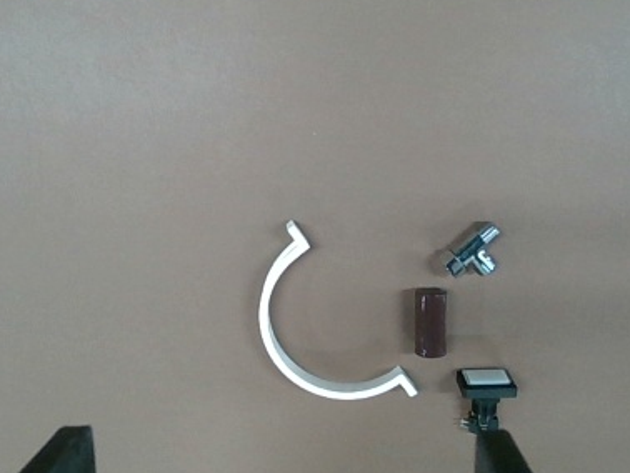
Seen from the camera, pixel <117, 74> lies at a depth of 57.3 centimetres.
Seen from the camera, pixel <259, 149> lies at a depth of 58.6 centimetres.
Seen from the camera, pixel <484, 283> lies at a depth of 61.0 centimetres.
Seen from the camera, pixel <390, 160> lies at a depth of 59.0 centimetres.
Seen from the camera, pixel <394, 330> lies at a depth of 61.6 centimetres.
